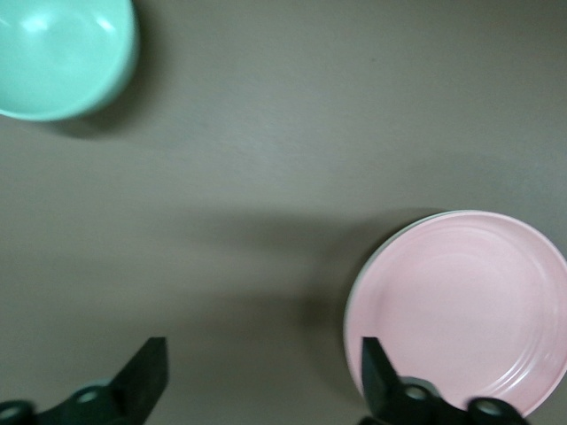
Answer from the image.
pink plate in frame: Yes.
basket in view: No.
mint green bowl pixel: column 58, row 53
